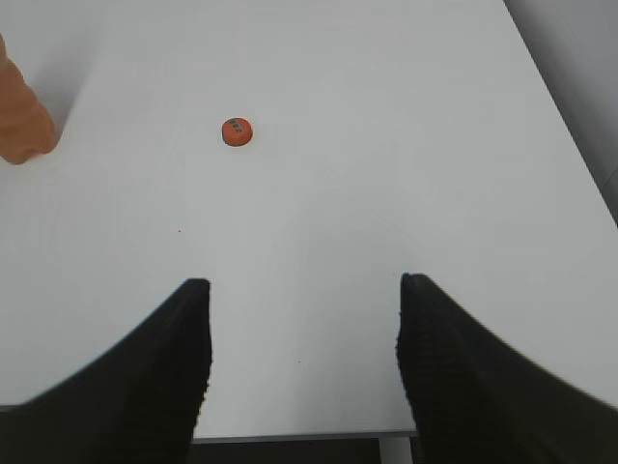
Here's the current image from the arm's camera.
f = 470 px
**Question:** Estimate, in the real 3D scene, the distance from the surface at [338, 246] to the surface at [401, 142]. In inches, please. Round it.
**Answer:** Estimated: 5in.

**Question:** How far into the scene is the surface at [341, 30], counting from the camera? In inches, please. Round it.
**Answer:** The surface at [341, 30] sits about 23in away.

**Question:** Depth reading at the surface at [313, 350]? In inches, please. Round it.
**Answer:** Roughly 13in from the viewpoint.

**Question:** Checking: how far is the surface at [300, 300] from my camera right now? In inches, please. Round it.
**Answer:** Depth: 14in.

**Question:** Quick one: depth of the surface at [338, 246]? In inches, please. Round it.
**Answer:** 15in from the camera.

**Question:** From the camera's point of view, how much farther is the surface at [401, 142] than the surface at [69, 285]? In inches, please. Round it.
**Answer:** 3in.

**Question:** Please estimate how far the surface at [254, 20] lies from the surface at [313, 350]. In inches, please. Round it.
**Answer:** Somewhere around 17in.

